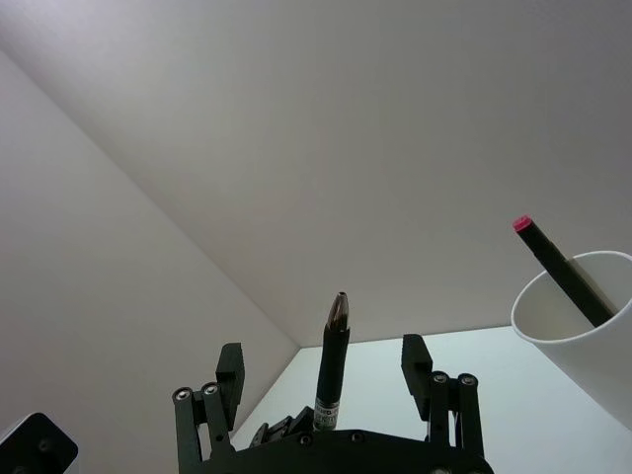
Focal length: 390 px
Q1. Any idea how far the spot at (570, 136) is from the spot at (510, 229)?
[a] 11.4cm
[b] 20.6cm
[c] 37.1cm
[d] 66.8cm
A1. a

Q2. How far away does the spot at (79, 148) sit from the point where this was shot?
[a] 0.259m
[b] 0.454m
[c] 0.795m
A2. c

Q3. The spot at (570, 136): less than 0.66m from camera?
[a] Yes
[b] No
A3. a

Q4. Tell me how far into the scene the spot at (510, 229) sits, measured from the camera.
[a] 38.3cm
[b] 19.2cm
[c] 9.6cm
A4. a

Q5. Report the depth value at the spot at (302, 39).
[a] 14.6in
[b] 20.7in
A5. a

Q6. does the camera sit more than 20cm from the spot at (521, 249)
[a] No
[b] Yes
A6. b

